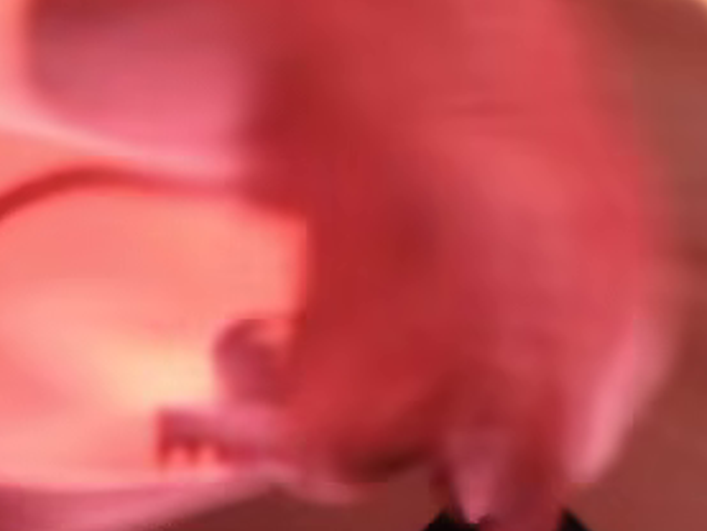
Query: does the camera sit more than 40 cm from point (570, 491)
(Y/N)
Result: N
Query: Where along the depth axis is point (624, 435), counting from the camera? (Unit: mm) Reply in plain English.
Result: The depth of point (624, 435) is 186 mm.
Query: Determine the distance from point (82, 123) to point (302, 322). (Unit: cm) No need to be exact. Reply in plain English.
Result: The estimated distance from point (302, 322) to point (82, 123) is 4 cm.
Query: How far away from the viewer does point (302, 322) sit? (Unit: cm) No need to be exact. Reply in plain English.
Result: Point (302, 322) has a depth from the camera of 15 cm.
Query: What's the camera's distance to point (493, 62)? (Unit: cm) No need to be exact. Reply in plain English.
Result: The depth of point (493, 62) is 15 cm.
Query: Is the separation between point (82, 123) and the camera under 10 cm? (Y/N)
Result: N
